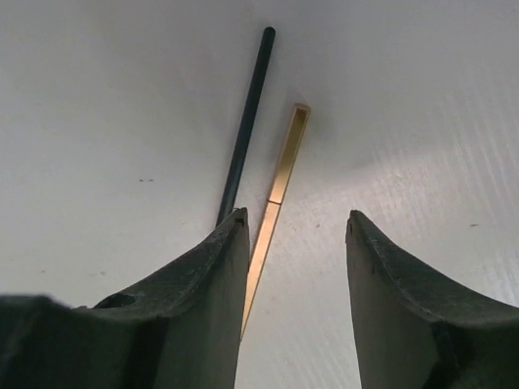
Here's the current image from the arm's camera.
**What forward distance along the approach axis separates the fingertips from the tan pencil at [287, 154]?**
The forward distance from the fingertips along the approach axis to the tan pencil at [287, 154] is 2.9 centimetres.

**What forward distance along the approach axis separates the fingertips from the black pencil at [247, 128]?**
The forward distance from the fingertips along the approach axis to the black pencil at [247, 128] is 3.5 centimetres.

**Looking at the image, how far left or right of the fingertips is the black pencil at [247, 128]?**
The arm's lateral step to align the jaws with the black pencil at [247, 128] is 2.0 centimetres to the left.

